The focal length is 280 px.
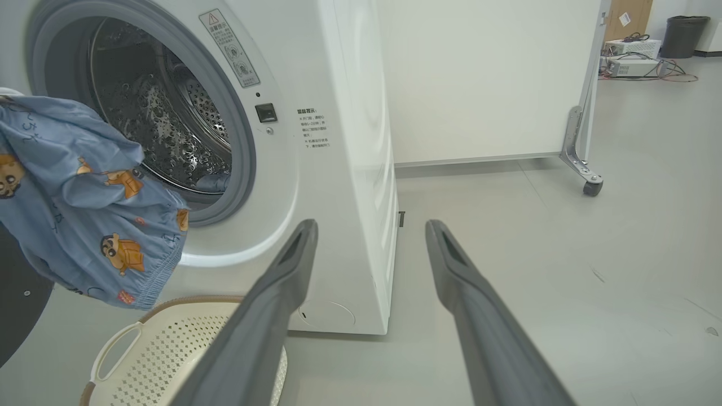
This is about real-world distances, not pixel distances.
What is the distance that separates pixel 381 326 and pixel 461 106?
739 mm

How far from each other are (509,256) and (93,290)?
0.78m

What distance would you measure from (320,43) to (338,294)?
0.38 metres

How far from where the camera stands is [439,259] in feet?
0.28

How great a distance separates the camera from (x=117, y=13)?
0.915 feet

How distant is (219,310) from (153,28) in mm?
473

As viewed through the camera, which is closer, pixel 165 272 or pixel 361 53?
pixel 165 272

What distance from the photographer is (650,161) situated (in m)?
0.94

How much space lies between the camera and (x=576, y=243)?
2.265 feet

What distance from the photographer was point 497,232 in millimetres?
769

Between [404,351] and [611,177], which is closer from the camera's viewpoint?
[404,351]

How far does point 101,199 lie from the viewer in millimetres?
254

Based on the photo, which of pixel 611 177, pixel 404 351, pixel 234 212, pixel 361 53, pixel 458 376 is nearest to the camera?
pixel 361 53

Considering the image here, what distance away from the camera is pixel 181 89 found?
617mm

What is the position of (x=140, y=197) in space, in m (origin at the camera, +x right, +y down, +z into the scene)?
(-0.233, -0.005, 0.288)

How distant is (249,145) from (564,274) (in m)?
0.71

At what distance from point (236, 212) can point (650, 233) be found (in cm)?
97.9

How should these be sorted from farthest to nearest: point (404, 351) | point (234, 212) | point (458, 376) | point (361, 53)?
1. point (404, 351)
2. point (458, 376)
3. point (234, 212)
4. point (361, 53)

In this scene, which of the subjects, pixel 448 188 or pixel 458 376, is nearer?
pixel 458 376

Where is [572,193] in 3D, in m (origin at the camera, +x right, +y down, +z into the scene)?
(0.686, -0.027, 0.863)

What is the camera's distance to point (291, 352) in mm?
558

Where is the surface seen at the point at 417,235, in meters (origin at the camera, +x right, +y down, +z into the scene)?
(0.171, 0.100, 0.804)

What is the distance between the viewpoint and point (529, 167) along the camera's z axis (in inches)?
40.80
